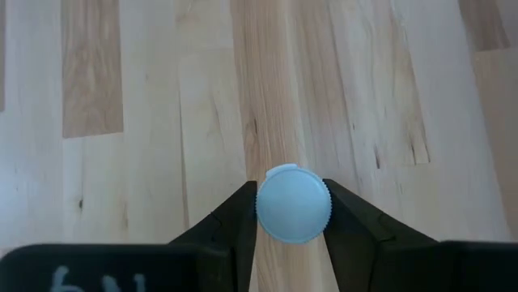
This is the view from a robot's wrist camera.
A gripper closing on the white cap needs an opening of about 1.0 inches.
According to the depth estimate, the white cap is 3.6 inches from the camera.
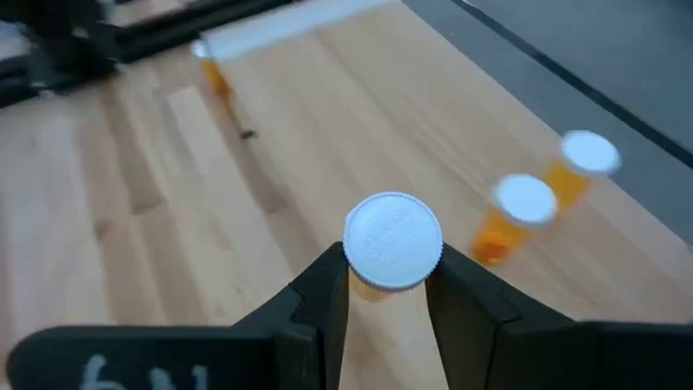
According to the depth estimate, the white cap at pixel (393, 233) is 3.6 inches from the camera.
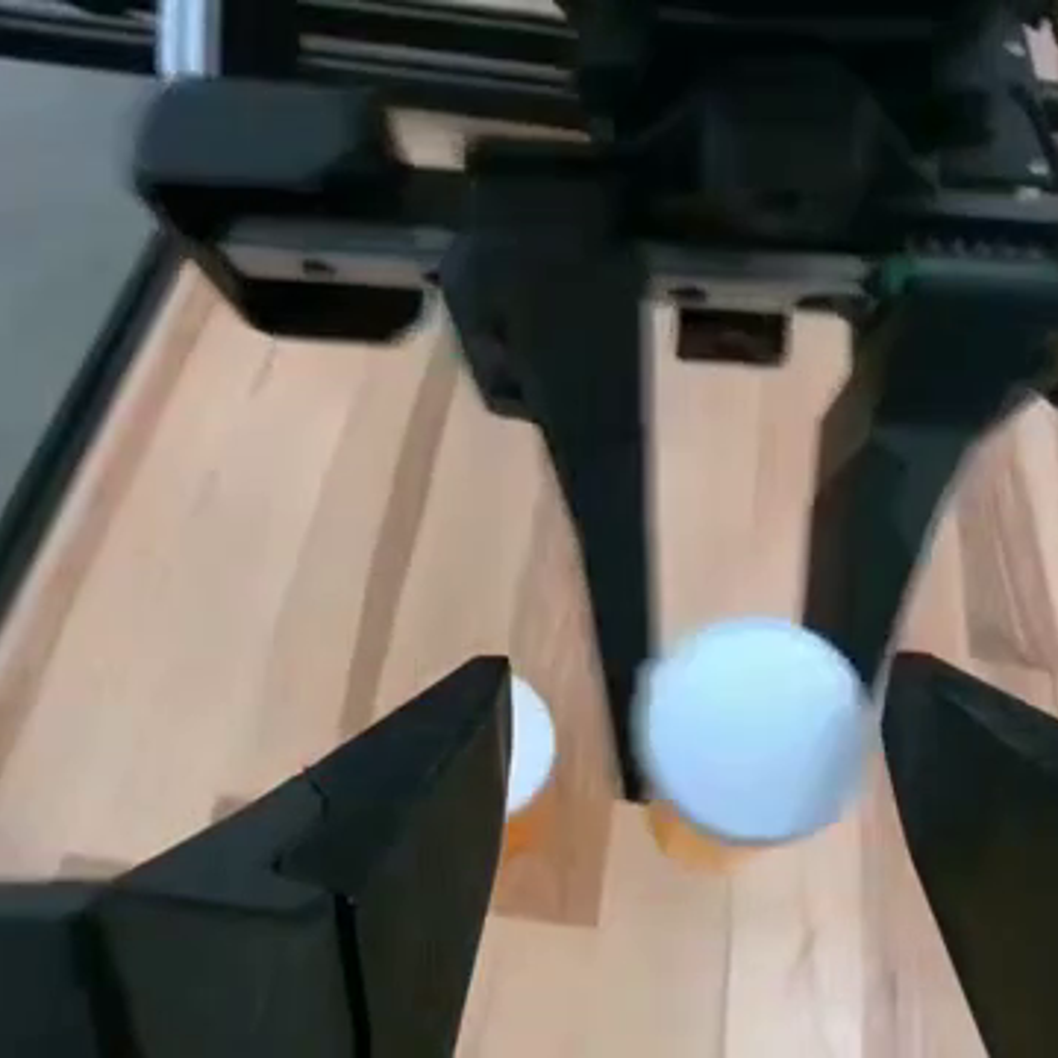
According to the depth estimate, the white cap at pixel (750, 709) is 4.3 inches from the camera.
